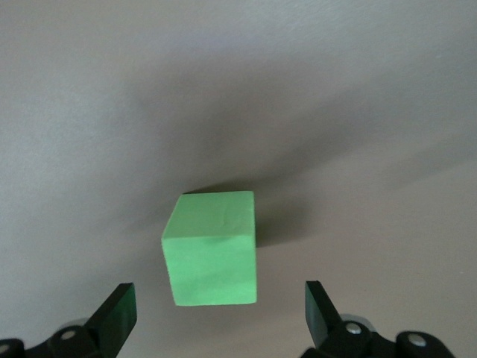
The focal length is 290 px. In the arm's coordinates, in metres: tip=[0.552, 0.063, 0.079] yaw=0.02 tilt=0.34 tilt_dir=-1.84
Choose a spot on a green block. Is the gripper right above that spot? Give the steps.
Green block: pixel (212, 246)
Spot straight below the gripper: (226, 258)
Gap right in the picture ≈ -0.009 m
Gap up in the picture ≈ 0.009 m
Picture right, in the arm's axes = (cos(yaw), sin(yaw)) = (cos(0.02), sin(0.02)) = (1.000, 0.020)
Picture up, in the arm's axes = (-sin(yaw), cos(yaw)) = (-0.020, 1.000)
Move = gap right · picture right + gap up · picture up = -0.009 · (1.000, 0.020) + 0.009 · (-0.020, 1.000) = (-0.009, 0.009) m
Target = tip + move = (0.552, 0.063) + (-0.009, 0.009) = (0.543, 0.072) m
Length of the move = √((-0.009)² + 0.009²) = 0.013 m
Lined up (within 0.02 m)? 0.013 < 0.02, so yes
